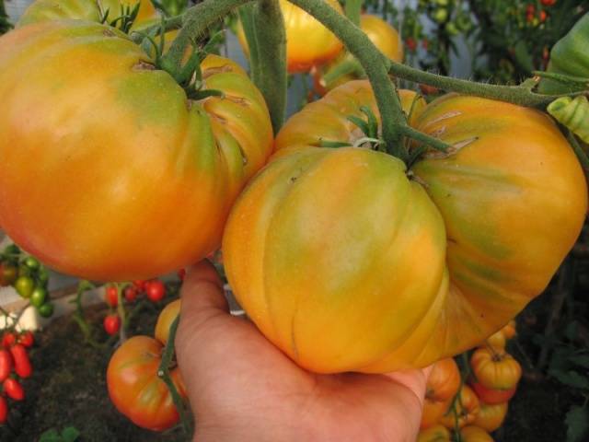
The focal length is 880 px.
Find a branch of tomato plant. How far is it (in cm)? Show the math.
Position in the image: (474, 87)
Endpoints: (389, 69), (568, 95)
Apparent size = √((568 − 389)² + (95 − 69)²) = 181 px
Real size ≈ 8.3 cm
Distance = focal length × real size ÷ apparent size = 880 × 8.3 ÷ 181 = 40.4 cm
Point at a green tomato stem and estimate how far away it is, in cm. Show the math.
Position in the image: (168, 378)
Endpoints: (174, 319), (187, 435)
Apparent size = √((187 − 174)² + (435 − 319)²) = 117 px
Real size ≈ 7.7 cm
Distance = focal length × real size ÷ apparent size = 880 × 7.7 ÷ 117 = 57.9 cm
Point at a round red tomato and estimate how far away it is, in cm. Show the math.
Position in the image: (142, 384)
Endpoints: (126, 341), (158, 429)
Apparent size = √((158 − 126)² + (429 − 341)²) = 94 px
Real size ≈ 7.0 cm
Distance = focal length × real size ÷ apparent size = 880 × 7.0 ÷ 94 = 65.5 cm
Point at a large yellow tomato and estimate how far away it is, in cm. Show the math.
Position in the image: (348, 252)
Endpoints: (235, 285), (583, 178)
Apparent size = √((583 − 235)² + (285 − 178)²) = 364 px
Real size ≈ 15.8 cm
Distance = focal length × real size ÷ apparent size = 880 × 15.8 ÷ 364 = 38.2 cm
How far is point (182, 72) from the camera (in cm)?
39.1
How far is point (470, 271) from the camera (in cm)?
39.4
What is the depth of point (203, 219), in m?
0.395
